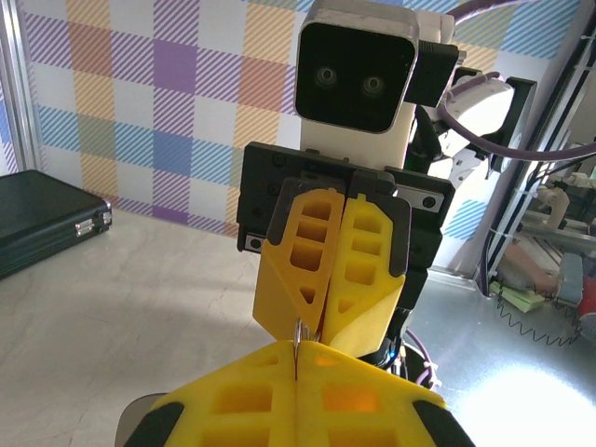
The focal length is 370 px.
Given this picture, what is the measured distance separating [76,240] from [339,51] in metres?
0.633

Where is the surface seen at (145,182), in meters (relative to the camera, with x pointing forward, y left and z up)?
(0.828, 0.334, 0.095)

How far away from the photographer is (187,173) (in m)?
0.802

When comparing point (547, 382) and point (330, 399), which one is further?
point (547, 382)

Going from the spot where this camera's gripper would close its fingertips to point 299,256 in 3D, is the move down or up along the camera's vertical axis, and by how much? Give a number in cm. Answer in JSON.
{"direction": "up", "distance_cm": 2.4}

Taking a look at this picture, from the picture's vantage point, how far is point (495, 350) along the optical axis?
58.0cm

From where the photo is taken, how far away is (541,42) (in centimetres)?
58.8

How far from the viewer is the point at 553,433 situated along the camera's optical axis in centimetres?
46.5

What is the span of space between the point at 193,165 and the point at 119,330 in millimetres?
405

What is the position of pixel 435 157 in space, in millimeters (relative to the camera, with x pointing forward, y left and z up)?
(284, -111, 52)

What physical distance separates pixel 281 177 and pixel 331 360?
10.4 cm

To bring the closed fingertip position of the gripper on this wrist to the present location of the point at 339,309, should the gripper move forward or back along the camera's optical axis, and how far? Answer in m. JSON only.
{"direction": "forward", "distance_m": 0.022}

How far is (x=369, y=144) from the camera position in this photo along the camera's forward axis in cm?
17.4

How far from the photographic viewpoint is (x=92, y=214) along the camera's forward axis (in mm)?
634

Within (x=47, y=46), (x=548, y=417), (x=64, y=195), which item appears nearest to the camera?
(x=548, y=417)

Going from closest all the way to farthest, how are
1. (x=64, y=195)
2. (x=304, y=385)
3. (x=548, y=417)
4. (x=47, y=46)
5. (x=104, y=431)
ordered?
(x=304, y=385) → (x=104, y=431) → (x=548, y=417) → (x=64, y=195) → (x=47, y=46)

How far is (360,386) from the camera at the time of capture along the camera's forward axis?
0.072 meters

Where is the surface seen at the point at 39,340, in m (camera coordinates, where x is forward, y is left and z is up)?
(0.453, 0.317, -0.145)

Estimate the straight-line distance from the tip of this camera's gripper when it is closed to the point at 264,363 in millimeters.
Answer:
16

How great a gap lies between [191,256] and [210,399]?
626 millimetres

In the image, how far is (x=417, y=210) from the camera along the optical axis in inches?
7.00

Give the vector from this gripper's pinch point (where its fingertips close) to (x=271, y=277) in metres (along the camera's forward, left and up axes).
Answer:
(0.030, 0.008, 0.018)

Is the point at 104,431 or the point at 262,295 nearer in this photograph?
the point at 262,295

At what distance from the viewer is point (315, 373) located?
0.242ft

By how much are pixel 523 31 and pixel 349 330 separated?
68.7cm

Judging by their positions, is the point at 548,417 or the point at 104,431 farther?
the point at 548,417

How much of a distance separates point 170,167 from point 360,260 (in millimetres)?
748
